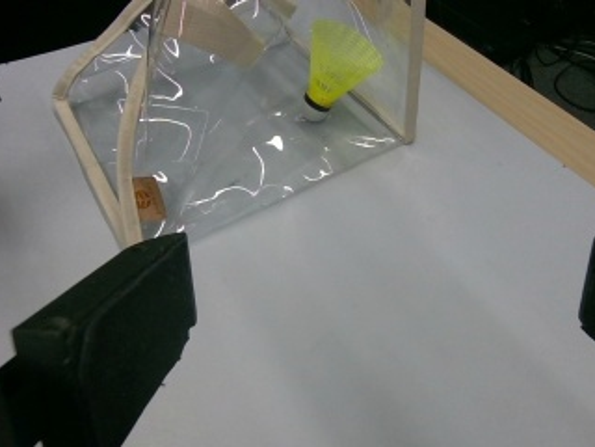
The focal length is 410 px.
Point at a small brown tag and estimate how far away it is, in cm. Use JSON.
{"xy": [149, 200], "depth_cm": 28.1}
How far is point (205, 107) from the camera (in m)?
0.377
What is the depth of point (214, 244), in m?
0.292
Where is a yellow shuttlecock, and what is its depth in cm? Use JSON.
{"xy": [346, 60], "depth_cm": 33.3}
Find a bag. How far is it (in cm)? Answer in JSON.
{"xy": [212, 118], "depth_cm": 36.9}
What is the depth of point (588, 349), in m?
0.262
